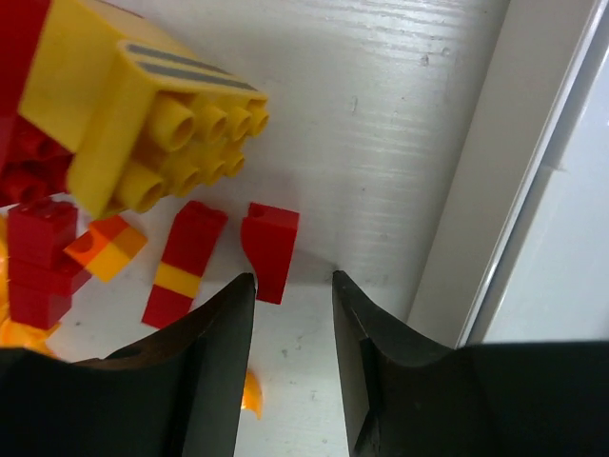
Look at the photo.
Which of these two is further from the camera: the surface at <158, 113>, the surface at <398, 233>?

surface at <398, 233>

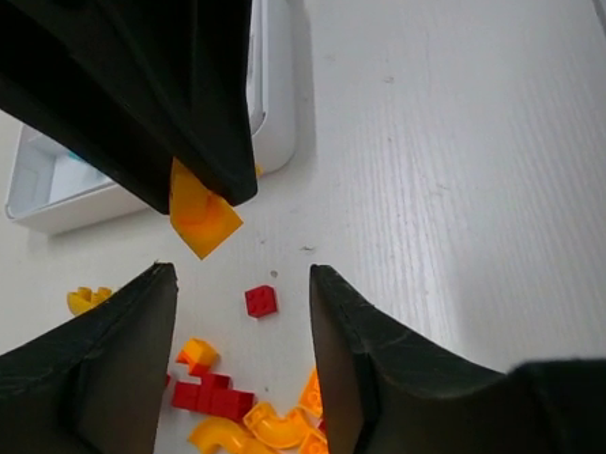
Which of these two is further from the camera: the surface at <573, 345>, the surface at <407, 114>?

surface at <407, 114>

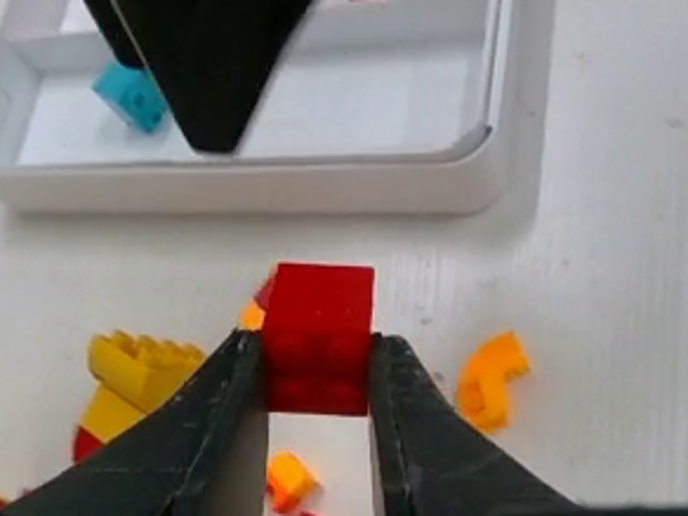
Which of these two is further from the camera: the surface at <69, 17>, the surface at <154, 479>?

surface at <69, 17>

